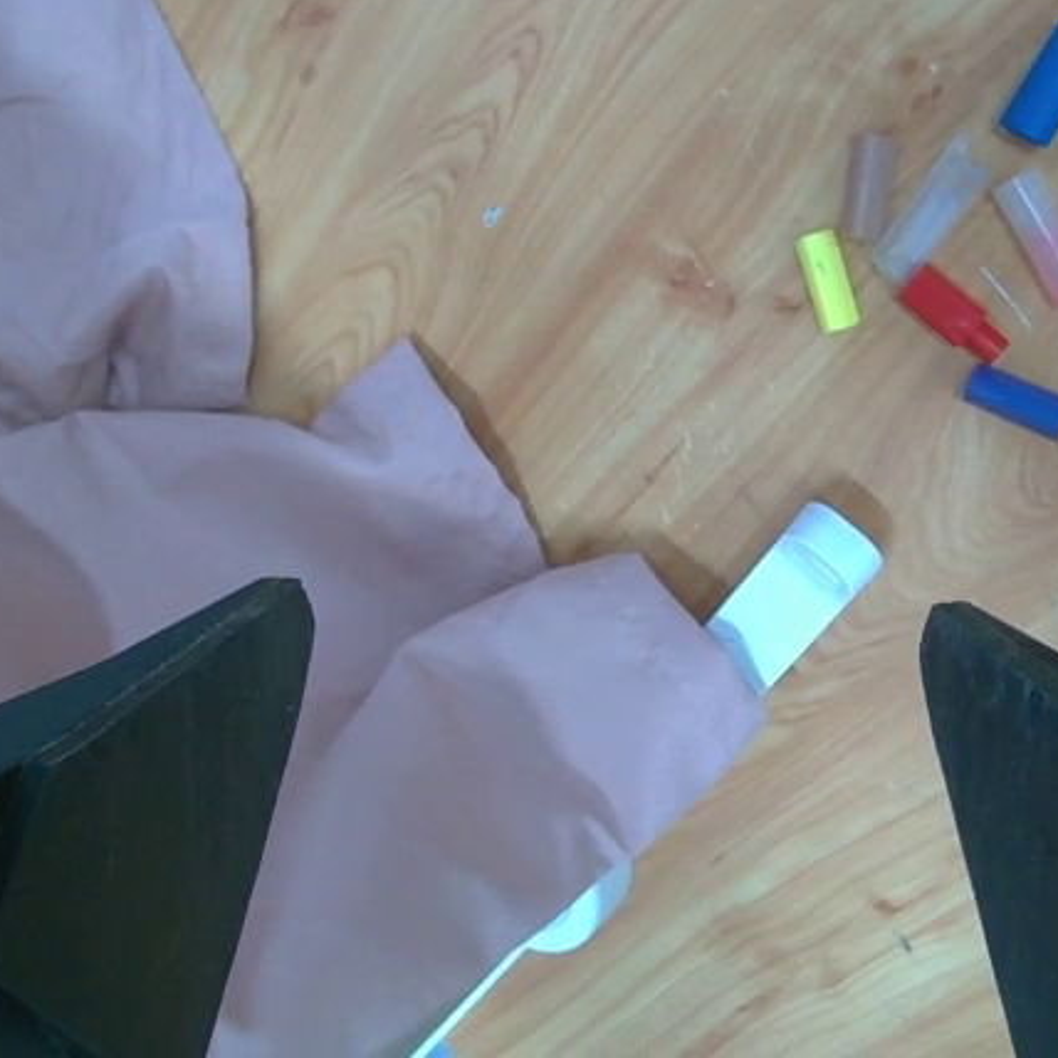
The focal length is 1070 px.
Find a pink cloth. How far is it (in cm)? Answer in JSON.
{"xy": [23, 211], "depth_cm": 45.7}
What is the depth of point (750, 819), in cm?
38.3
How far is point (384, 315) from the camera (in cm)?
40.5
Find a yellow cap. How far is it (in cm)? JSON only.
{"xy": [816, 248], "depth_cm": 32.1}
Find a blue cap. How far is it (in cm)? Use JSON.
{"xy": [1007, 396], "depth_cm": 30.9}
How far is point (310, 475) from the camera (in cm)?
39.1
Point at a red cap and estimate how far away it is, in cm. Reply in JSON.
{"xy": [933, 297], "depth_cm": 31.3}
